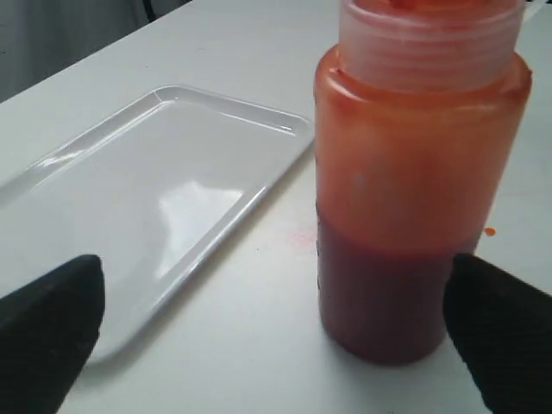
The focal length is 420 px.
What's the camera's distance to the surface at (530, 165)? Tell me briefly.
From the viewpoint of this photo, the surface at (530, 165) is 12.6 inches away.
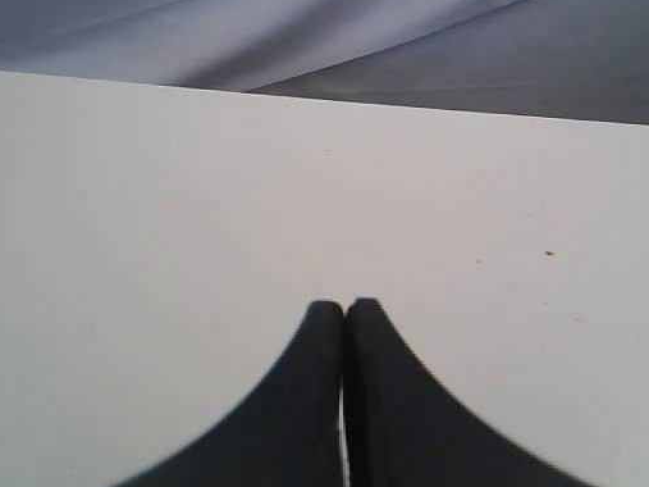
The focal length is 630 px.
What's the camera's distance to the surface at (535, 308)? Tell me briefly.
From the viewpoint of this photo, the surface at (535, 308) is 16.0 inches away.
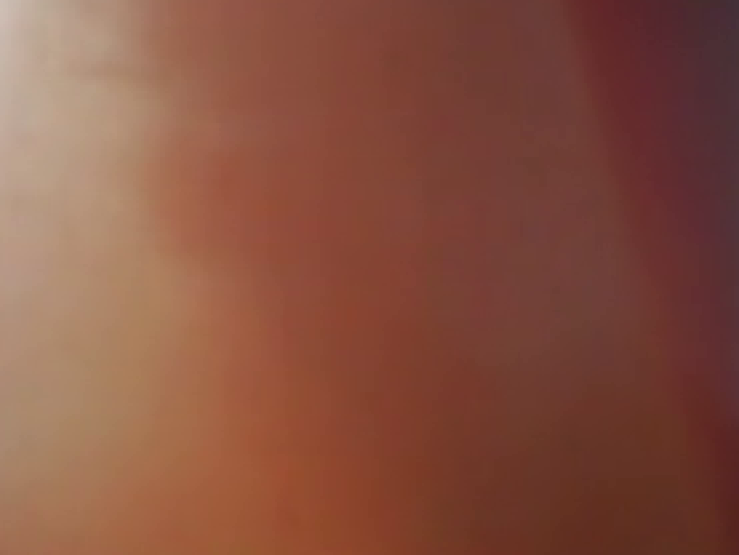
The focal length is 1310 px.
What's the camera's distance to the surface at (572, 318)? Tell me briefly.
From the viewpoint of this photo, the surface at (572, 318) is 2.7 inches away.
